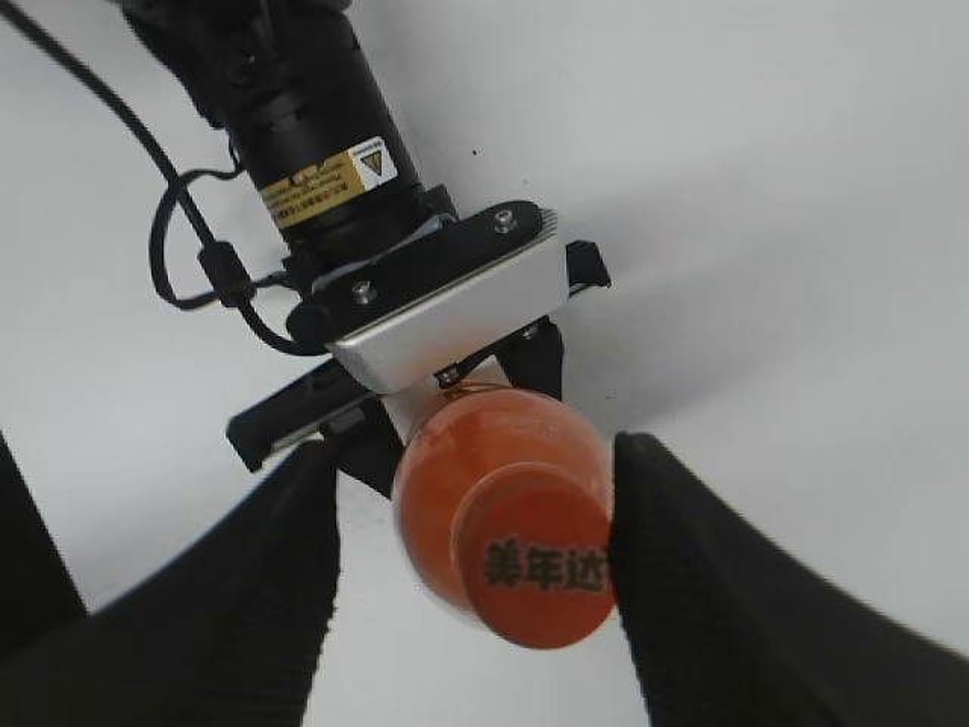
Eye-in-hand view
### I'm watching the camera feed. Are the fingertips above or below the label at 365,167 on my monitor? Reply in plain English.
The fingertips appear below the label at 365,167 in the image.

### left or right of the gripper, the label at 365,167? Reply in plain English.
With respect to the fingers, the label at 365,167 is located on the left.

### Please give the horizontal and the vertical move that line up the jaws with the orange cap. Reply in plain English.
Relative to where the gripper currently aims, the orange cap lies 0.9 cm to the right and 1.0 cm down.

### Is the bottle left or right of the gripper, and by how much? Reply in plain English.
With respect to the gripper tips, the lateral displacement of the bottle is 0.4 cm to the right.

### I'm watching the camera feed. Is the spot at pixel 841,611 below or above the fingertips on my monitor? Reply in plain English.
The spot at pixel 841,611 appears below the fingertips in the shot.

